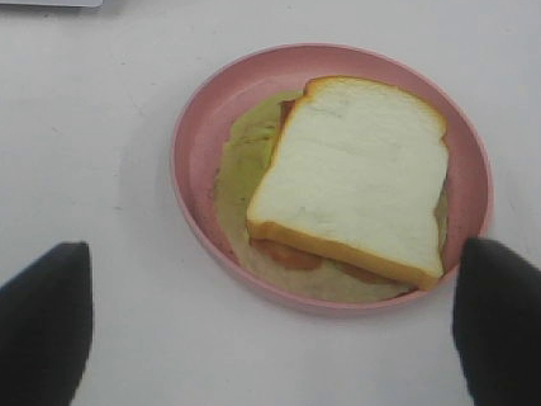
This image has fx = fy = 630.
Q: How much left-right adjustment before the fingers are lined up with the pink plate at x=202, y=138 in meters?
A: left by 0.044 meters
